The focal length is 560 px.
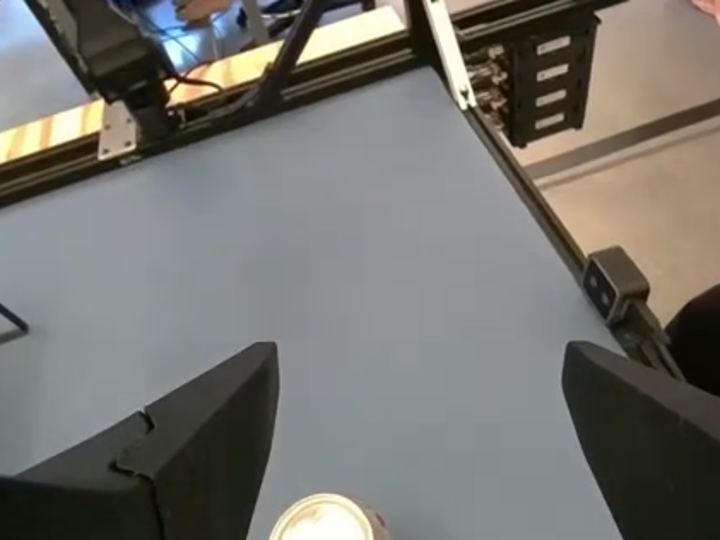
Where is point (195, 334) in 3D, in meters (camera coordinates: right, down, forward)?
(-0.158, 0.062, 0.535)

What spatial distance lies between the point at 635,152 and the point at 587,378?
1910 mm

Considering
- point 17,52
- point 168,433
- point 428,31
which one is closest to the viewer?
point 168,433

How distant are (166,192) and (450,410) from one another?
0.451 metres

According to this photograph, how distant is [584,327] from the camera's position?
0.451 m

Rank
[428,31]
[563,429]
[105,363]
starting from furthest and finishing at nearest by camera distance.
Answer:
1. [428,31]
2. [105,363]
3. [563,429]

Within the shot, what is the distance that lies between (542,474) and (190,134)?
0.587 m

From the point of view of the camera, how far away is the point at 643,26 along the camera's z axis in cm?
218.5

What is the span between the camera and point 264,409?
0.095 m

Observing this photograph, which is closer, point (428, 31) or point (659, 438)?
point (659, 438)

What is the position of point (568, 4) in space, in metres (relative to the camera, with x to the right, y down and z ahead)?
(0.275, -0.350, 0.718)

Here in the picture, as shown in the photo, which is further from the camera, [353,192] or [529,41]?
[529,41]

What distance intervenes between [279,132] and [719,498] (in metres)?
0.696

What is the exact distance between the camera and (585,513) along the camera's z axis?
14.46 inches

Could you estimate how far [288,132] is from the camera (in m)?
0.710

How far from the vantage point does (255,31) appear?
6.921ft

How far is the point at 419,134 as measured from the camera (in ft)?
2.140

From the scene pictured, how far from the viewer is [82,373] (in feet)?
1.757

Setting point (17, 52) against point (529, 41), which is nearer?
point (529, 41)

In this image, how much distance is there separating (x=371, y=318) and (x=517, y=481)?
0.185 m

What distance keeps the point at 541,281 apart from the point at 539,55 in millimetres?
415

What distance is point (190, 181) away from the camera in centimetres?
68.9

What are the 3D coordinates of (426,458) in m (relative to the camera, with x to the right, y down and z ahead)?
(0.050, 0.141, 0.413)
